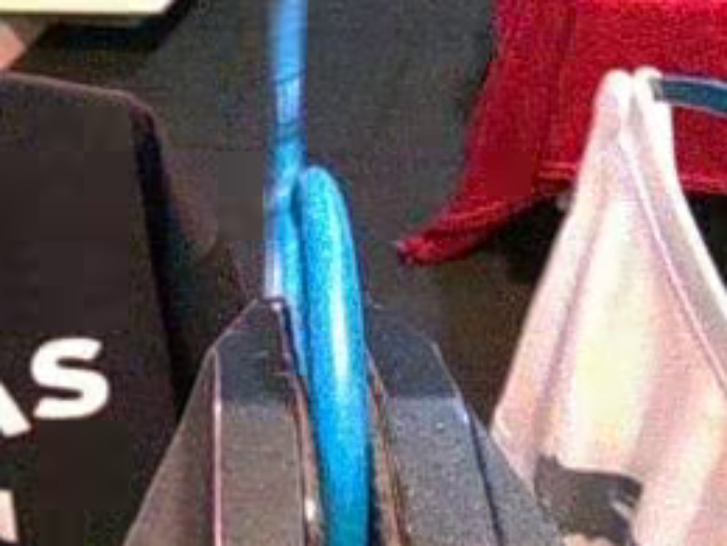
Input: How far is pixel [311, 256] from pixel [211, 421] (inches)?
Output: 0.7 in
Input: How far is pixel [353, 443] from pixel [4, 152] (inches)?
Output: 10.7 in
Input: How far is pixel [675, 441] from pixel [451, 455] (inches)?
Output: 9.1 in
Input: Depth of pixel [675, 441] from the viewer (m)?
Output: 0.303 m
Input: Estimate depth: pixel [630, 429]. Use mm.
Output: 315 mm
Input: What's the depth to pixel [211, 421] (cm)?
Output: 8.3 cm
